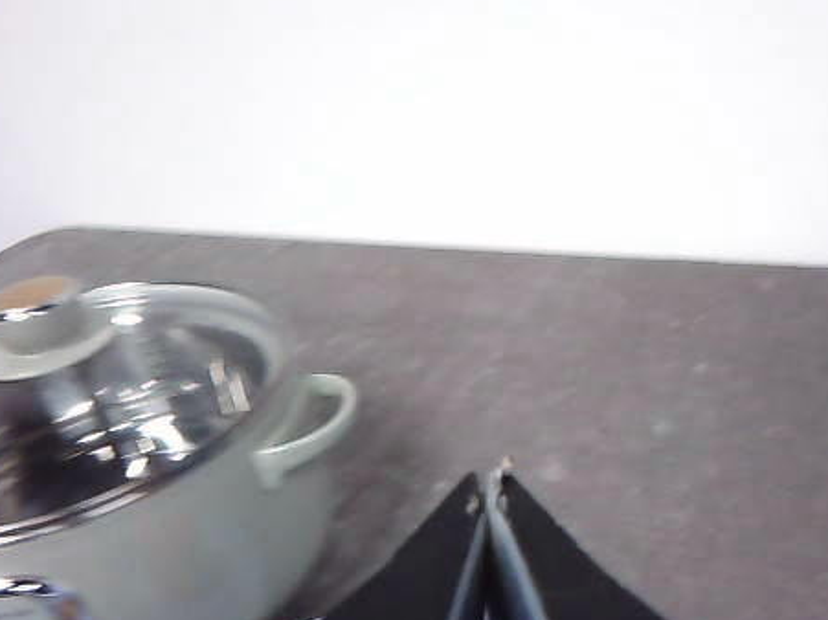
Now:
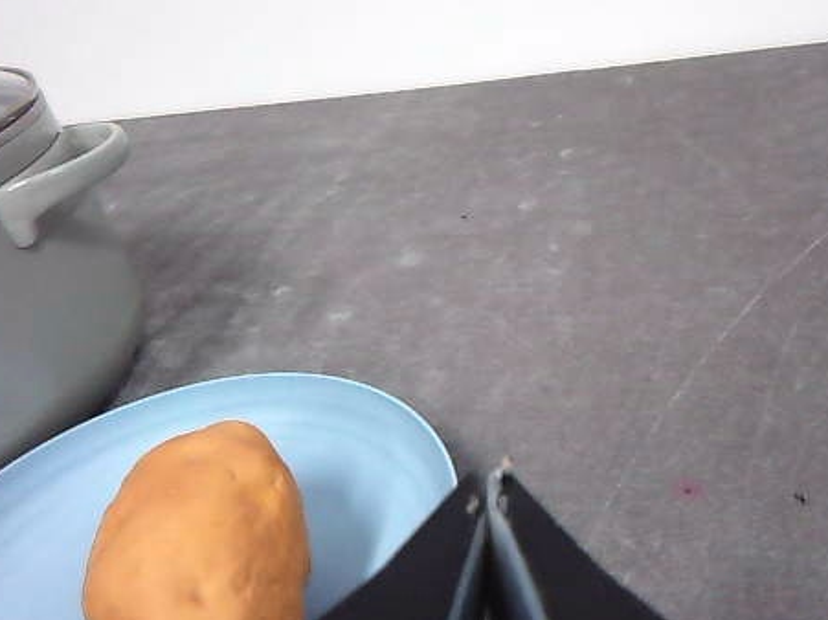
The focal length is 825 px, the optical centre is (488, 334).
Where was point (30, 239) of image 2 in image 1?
[278, 486]
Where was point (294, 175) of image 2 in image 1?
[455, 344]
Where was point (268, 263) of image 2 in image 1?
[430, 449]
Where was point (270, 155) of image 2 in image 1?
[435, 313]
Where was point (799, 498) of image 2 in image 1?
out of view
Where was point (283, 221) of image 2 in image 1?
[445, 399]
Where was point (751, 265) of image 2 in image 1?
out of view
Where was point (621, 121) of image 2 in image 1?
[755, 340]
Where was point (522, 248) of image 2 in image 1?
[653, 481]
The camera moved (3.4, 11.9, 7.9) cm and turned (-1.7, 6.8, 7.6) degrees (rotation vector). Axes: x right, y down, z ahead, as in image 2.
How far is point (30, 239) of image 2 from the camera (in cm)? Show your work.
In image 1: (278, 486)
Lens distortion: small
Corrected for the turn = (278, 486) rotated by (1.7, -6.8, -7.6) degrees = (193, 500)
Disparity in y = 500 - 239 = 261 px
Pixels from centre = 500 - 334 = 166 px
Depth = (focal length × move down - pixels from centre × move ahead) / disparity = (825 × 11.9 - 166 × 7.9) / 261 = (9817.5 - 1311.4) / 261 = 8506.1 / 261 = 32.6 cm
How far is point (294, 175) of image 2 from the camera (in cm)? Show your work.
In image 1: (455, 344)
Lens distortion: small
Corrected for the turn = (455, 344) rotated by (1.7, -6.8, -7.6) degrees = (356, 330)
Disparity in y = 330 - 175 = 155 px
Pixels from centre = 330 - 334 = -4 px
Depth = (focal length × move down - pixels from centre × move ahead) / disparity = (825 × 11.9 - (-4) × 7.9) / 155 = (9817.5 - (-31.6)) / 155 = 9849.1 / 155 = 63.5 cm
